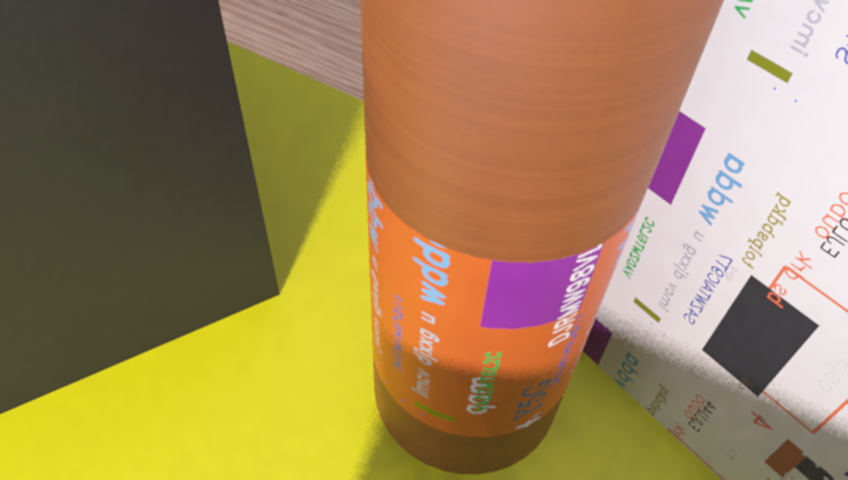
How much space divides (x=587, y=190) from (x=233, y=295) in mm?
225

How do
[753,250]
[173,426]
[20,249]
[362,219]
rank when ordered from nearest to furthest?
[753,250], [20,249], [173,426], [362,219]

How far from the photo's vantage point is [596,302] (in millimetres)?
240

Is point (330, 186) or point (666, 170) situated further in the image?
point (330, 186)

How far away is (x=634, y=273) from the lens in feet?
0.976

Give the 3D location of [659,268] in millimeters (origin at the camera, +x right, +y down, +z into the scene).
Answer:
(93, 11, 284)

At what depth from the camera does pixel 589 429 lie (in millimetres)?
334

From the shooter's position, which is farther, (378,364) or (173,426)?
(173,426)

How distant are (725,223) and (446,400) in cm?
11.7

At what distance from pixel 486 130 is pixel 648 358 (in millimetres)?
194

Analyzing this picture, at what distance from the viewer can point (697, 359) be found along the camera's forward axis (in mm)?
293

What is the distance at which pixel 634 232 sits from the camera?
28.5 cm

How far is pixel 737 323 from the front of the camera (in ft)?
0.870

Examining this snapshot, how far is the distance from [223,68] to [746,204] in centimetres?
18.7

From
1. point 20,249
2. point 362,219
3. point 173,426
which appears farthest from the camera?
point 362,219

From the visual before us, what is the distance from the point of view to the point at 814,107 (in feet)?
0.659

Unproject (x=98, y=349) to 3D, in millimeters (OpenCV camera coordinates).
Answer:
(-150, 50, 331)

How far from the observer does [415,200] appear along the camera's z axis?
194 millimetres

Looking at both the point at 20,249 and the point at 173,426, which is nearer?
the point at 20,249

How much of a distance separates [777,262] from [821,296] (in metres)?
0.017

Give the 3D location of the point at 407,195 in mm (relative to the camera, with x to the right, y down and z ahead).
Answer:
(-4, -12, 195)

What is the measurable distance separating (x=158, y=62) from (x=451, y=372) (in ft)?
0.480

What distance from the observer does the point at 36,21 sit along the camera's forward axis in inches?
8.46
